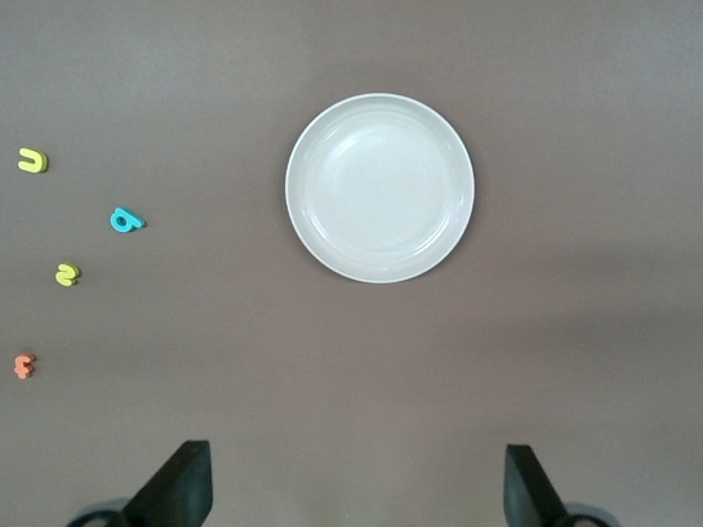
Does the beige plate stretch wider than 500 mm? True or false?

false

